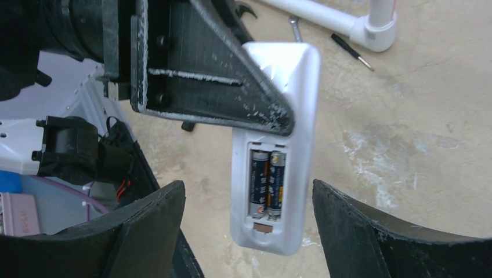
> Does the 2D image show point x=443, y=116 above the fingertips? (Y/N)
Y.
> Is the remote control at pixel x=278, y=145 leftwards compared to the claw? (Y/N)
N.
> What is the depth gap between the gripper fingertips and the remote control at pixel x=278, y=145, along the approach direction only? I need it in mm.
I'd say 10 mm.
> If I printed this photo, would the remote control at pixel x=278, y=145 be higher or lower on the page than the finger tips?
In the photo, the remote control at pixel x=278, y=145 appears higher than the finger tips.
